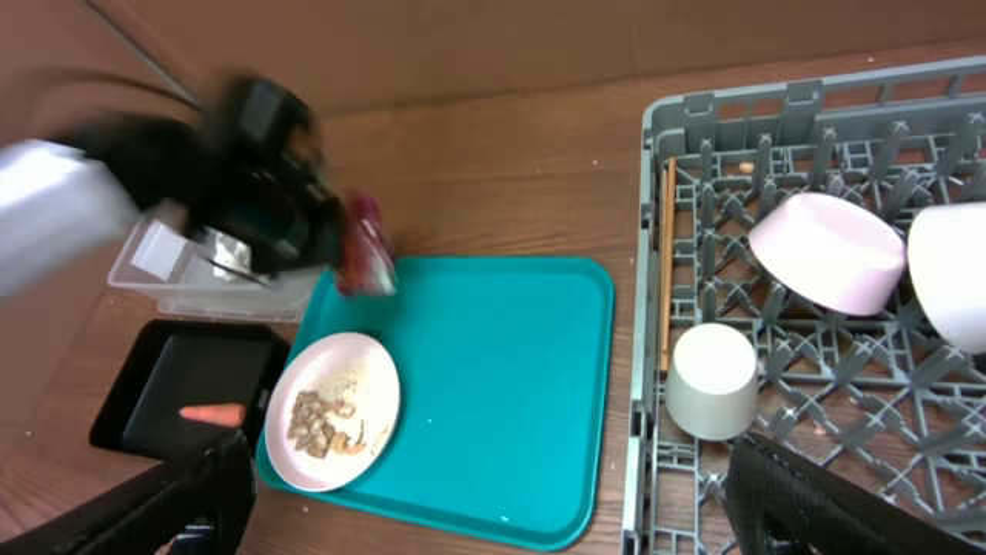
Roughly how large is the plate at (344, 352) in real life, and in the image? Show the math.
Actual span: about 18.5 cm
Edges: (290, 484), (375, 341)
Span in the image = sqrt((375 - 290)^2 + (484 - 341)^2) = 166 px
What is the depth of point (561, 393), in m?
0.523
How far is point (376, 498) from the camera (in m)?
0.539
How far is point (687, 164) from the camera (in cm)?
57.3
